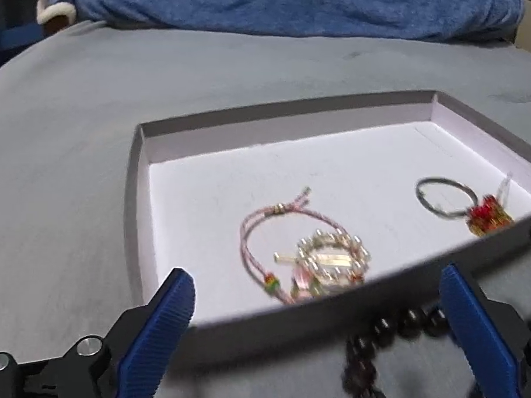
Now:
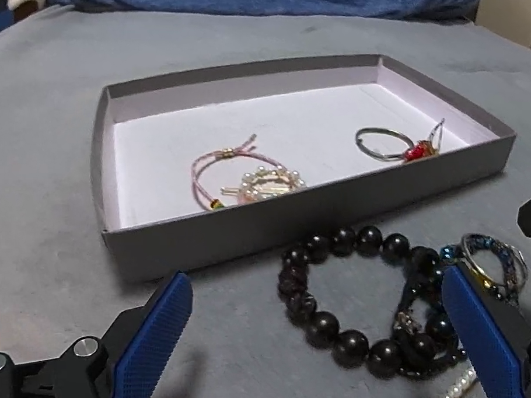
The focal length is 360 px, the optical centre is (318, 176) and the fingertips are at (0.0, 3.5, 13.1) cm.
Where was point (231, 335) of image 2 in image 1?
out of view
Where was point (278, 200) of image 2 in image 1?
[350, 292]
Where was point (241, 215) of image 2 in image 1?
[311, 309]
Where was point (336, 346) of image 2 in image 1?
out of view
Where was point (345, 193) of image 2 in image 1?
[420, 276]
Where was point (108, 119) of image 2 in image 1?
[143, 162]
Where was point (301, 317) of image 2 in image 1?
out of view
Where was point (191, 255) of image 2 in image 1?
[248, 342]
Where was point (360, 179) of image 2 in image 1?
[435, 259]
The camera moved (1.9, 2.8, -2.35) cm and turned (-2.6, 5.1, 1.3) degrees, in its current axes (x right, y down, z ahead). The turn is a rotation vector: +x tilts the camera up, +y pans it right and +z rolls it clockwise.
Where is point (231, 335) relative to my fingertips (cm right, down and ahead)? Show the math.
Same point in image 1: out of view, so can't triangulate
Estimated depth: about 14.0 cm
Right of the camera: about -3.7 cm
Down from the camera: about 6.8 cm
From the fingertips = (right, down, depth) - fingertips = (-3.7, 6.8, 14.0) - (0.0, 3.5, 13.1) = (-3.7, 3.3, 0.9) cm
Is that point where the fingertips would close? no
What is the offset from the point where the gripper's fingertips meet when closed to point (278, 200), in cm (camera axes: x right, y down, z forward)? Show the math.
Same point in image 1: (350, 292)
Lens distortion: small
Without the rotation = (350, 292) rotated by (2.6, -5.1, -1.3) degrees = (320, 273)
Disparity in y = 273 - 200 = 73 px
Pixels from centre = 273 - 176 = 97 px
Depth = (focal length * move down - pixels from centre * move ahead) / disparity = (360 * 2.8 - 97 * (-2.35)) / 73 = (1008 - (-227.95)) / 73 = 1235.95 / 73 = 16.9 cm
Right of the camera = (x - centre x) * depth / focal length = (278 - 318) * 16.9 / 360 = -1.9 cm
Down from the camera = (y - centre y) * depth / focal length = (200 - 176) * 16.9 / 360 = 1.1 cm
From the fingertips = (right, down, depth) - fingertips = (-1.9, 1.1, 16.9) - (0.0, 3.5, 13.1) = (-1.9, -2.4, 3.8) cm
Is that point where the fingertips would close? no
